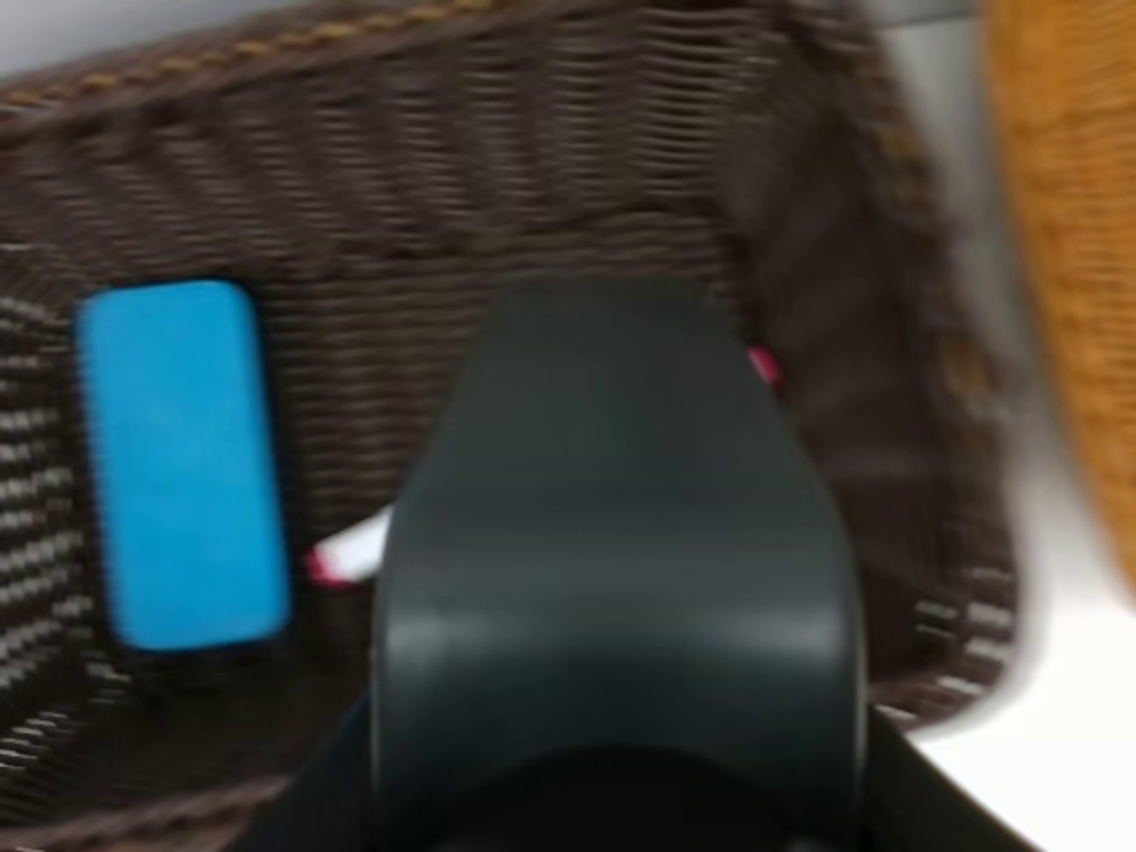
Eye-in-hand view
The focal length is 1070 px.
1. What's the biggest dimension of the blue eraser located at [180, 462] in inches?
Approx. 4.4 inches
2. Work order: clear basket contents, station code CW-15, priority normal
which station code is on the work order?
The station code is CW-15.
3. check: width of the blue eraser located at [180, 462] < 1 inch? (Y/N)
N
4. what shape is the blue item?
rectangle with rounded corners
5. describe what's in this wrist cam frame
A dark gripper part reaches over a brown woven basket holding a blue rounded block and a mostly hidden white item with a red end, with something orange at the right edge.
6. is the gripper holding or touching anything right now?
can't tell, its own body blocks the view
